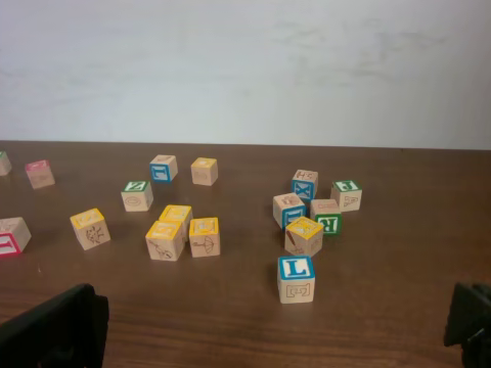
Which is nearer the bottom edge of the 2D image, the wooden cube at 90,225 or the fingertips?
the fingertips
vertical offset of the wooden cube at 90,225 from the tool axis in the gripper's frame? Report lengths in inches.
5.0 inches down
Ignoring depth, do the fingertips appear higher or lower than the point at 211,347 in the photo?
higher
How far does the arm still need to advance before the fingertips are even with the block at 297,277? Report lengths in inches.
6.4 inches
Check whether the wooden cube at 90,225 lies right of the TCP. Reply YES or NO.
NO
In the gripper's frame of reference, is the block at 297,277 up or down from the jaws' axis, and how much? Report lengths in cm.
12.7 centimeters down
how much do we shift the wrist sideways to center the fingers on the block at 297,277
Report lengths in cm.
3.1 centimeters right
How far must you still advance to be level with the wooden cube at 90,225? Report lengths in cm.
24.6 centimeters
